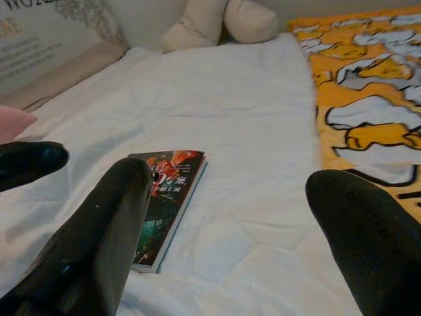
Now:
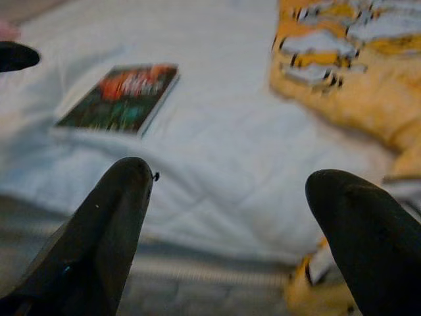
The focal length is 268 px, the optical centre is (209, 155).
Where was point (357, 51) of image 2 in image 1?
out of view
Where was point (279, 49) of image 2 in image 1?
[325, 122]
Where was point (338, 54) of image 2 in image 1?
[405, 130]
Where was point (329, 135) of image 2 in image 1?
out of view
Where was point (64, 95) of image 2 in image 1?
[68, 197]
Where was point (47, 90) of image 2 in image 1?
[52, 188]
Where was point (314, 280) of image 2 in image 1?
out of view
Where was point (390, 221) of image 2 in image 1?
on the gripper
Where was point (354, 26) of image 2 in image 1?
[411, 88]
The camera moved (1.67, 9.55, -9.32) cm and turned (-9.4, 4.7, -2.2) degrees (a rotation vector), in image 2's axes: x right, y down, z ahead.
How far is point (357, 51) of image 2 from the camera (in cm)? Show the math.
Match in image 1: out of view, so can't triangulate
Depth by eye ≈ 49.6 cm
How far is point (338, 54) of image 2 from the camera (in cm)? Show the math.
Match in image 1: (405, 130)
Lens distortion: small
Corrected for the turn = (405, 130) rotated by (9.4, -4.7, 2.2) degrees = (379, 94)
Parallax in x = 379 - 338 = 41 px
Pixels from centre = 379 - 209 = 170 px
Depth = (focal length × move right - pixels from centre × move ahead) / parallax = (268 × 1.67 - 170 × (-9.32)) / 41 = (447.56 - (-1584.4)) / 41 = 2031.96 / 41 = 49.6 cm
